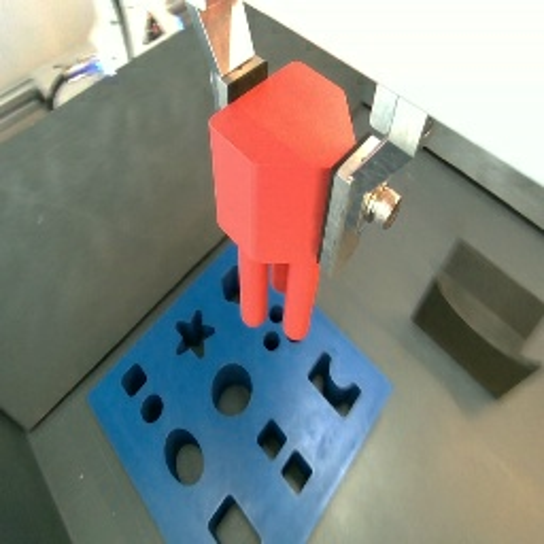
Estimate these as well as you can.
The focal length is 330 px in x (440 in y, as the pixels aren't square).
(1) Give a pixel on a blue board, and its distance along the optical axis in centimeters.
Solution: x=372, y=406, 34.0 cm
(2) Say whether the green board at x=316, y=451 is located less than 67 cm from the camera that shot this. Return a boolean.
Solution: I can't find the green board in this picture.
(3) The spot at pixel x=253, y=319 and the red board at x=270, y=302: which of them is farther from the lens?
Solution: There isn't a red board in this view.
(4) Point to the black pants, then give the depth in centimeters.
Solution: I'd need a view that shows the black pants, and this one doesn't.
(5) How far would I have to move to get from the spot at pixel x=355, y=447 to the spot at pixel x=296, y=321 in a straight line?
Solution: roughly 19.4 cm
